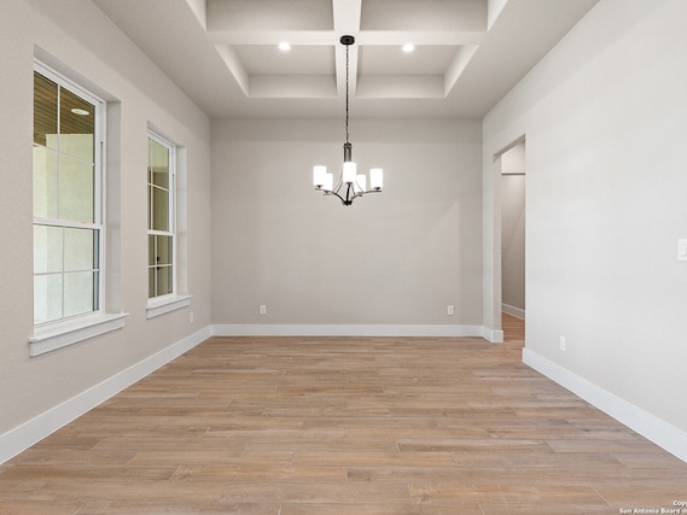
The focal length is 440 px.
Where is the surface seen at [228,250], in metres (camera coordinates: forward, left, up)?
(5.86, 1.54, 0.10)

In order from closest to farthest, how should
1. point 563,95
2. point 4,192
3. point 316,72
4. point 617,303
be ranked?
point 4,192
point 617,303
point 563,95
point 316,72

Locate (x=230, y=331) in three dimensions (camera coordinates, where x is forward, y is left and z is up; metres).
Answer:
(5.86, 1.52, -0.99)

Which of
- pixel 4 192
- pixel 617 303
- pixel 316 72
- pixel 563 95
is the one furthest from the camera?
pixel 316 72

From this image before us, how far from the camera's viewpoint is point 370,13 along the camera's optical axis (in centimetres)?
359

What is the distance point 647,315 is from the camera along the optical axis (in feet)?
8.73

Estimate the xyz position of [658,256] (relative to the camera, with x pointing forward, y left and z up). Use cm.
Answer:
(256, -182, 1)

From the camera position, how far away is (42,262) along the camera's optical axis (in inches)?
111

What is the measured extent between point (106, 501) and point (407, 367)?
2.88 metres

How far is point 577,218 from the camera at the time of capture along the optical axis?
346cm

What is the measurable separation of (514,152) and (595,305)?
16.7ft

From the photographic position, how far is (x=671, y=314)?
8.08 feet

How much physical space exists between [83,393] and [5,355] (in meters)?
0.79

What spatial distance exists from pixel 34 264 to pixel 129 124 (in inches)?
58.8

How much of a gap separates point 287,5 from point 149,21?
109 cm

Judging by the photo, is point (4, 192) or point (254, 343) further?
point (254, 343)

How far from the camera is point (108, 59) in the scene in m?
3.29

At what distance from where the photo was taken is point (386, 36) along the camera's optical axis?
368cm

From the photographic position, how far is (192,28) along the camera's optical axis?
349cm

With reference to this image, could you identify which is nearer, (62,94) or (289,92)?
(62,94)

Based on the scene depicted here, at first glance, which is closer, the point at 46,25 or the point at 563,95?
the point at 46,25

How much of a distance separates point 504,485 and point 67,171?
3343 millimetres

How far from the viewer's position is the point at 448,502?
6.39ft
